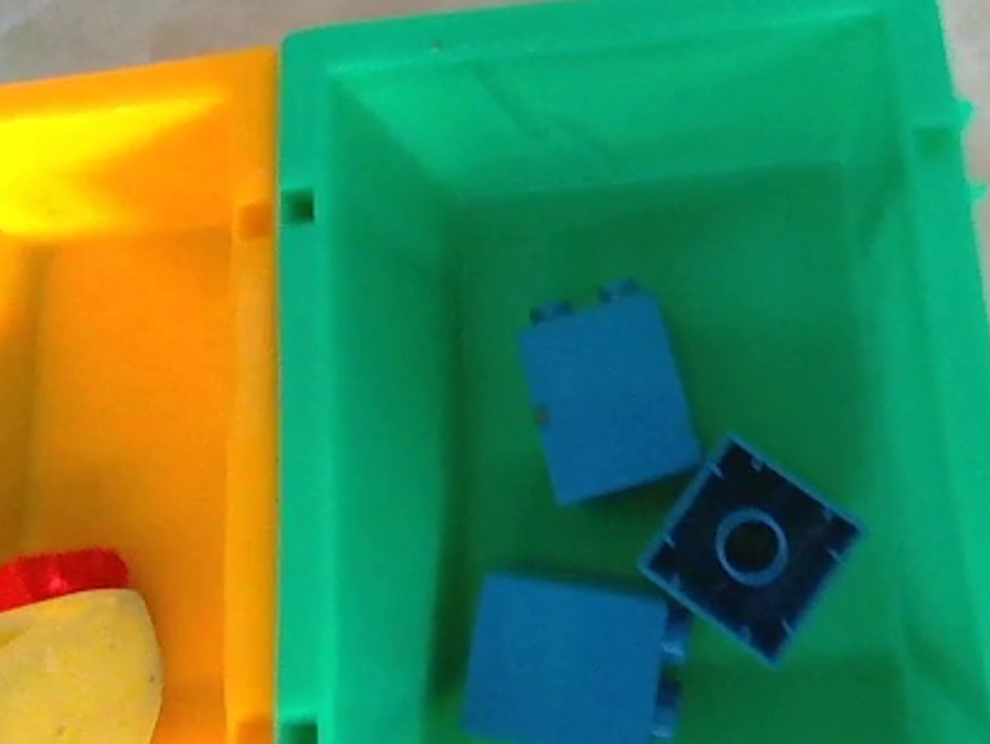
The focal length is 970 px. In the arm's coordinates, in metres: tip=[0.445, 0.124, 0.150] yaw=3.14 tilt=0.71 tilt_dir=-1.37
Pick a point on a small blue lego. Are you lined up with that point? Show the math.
Small blue lego: at (752, 548)
Spot straight below the gripper: (719, 576)
Gap right in the image ≈ 0.006 m
Gap up in the image ≈ 0.005 m
Image right, in the arm's axes = (cos(yaw), sin(yaw)) = (cos(3.14), sin(3.14)) = (-1.000, 0.002)
Image up, in the arm's axes = (-sin(yaw), cos(yaw)) = (-0.002, -1.000)
Move = gap right × image right + gap up × image up = 0.006 × (-1.000, 0.002) + 0.005 × (-0.002, -1.000) = (-0.006, -0.005) m
Goal = tip + move = (0.445, 0.124) + (-0.006, -0.005) = (0.439, 0.119) m
Length of the move = √((-0.006)² + (-0.005)²) = 0.008 m
Lined up (within 0.02 m)? 0.008 < 0.02, so yes
